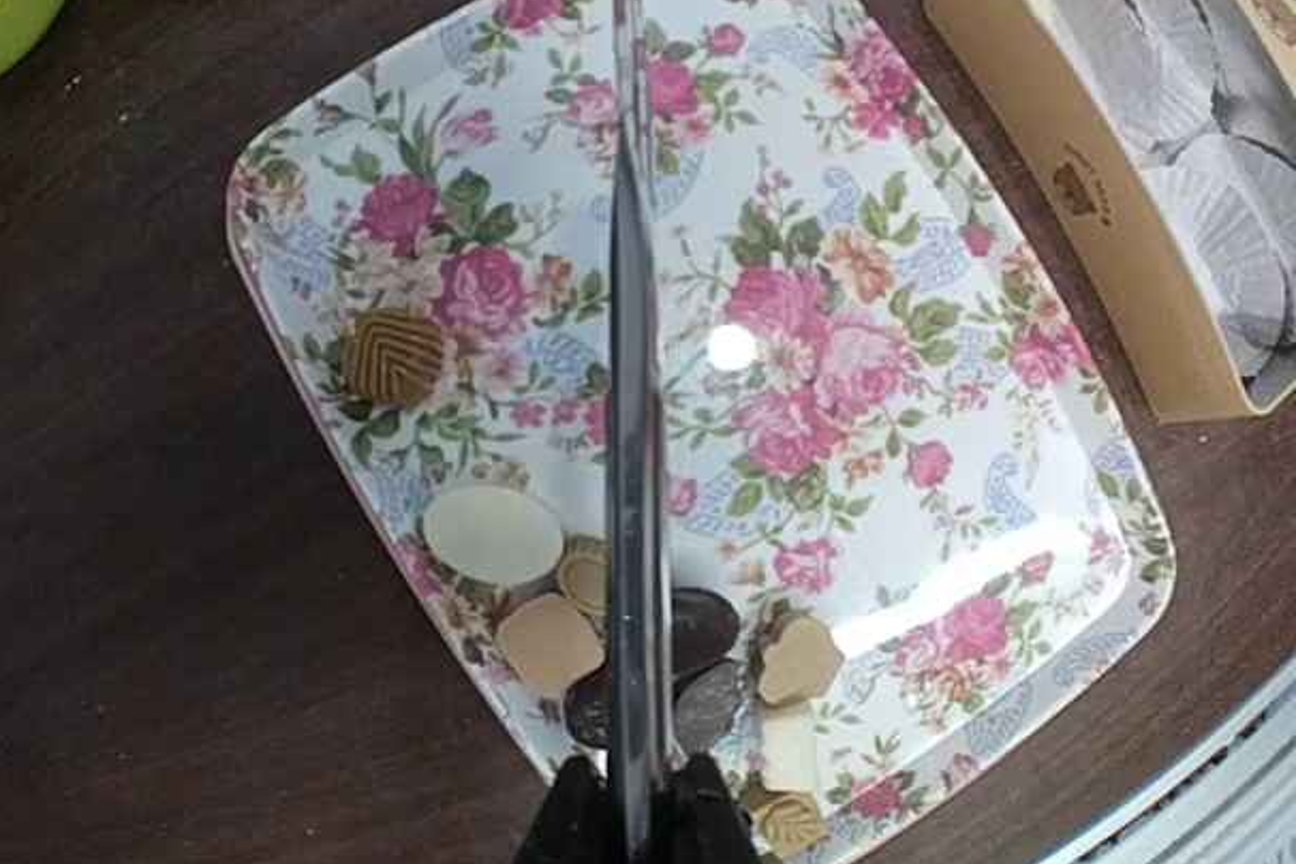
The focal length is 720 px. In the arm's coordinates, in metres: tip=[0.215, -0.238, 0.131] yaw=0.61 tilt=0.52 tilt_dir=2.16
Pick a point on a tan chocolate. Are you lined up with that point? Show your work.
Tan chocolate: pixel (394, 349)
Going straight down, the gripper lands at: (637, 787)
Offset right in the image ≈ -0.067 m
Offset up in the image ≈ 0.080 m
Image right, in the arm's axes = (cos(yaw), sin(yaw)) = (cos(0.61), sin(0.61)) = (0.820, 0.573)
Image up, in the arm's axes = (-sin(yaw), cos(yaw)) = (-0.573, 0.820)
Move = offset right × image right + offset up × image up = -0.067 × (0.820, 0.573) + 0.080 × (-0.573, 0.820) = (-0.101, 0.027) m
Goal = tip + move = (0.215, -0.238) + (-0.101, 0.027) = (0.114, -0.211) m
Length of the move = √((-0.101)² + 0.027²) = 0.105 m
Lined up (within 0.02 m)? 0.105 ≥ 0.02, so no
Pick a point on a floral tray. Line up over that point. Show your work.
Floral tray: pixel (903, 458)
Going straight down, the gripper lands at: (637, 787)
Offset right in the image ≈ 0.083 m
Offset up in the image ≈ 0.051 m
Image right, in the arm's axes = (cos(yaw), sin(yaw)) = (cos(0.61), sin(0.61)) = (0.820, 0.573)
Image up, in the arm's axes = (-sin(yaw), cos(yaw)) = (-0.573, 0.820)
Move = offset right × image right + offset up × image up = 0.083 × (0.820, 0.573) + 0.051 × (-0.573, 0.820) = (0.039, 0.089) m
Goal = tip + move = (0.215, -0.238) + (0.039, 0.089) = (0.254, -0.149) m
Length of the move = √(0.039² + 0.089²) = 0.097 m
Lined up already (within 0.02 m)? 0.097 ≥ 0.02, so no
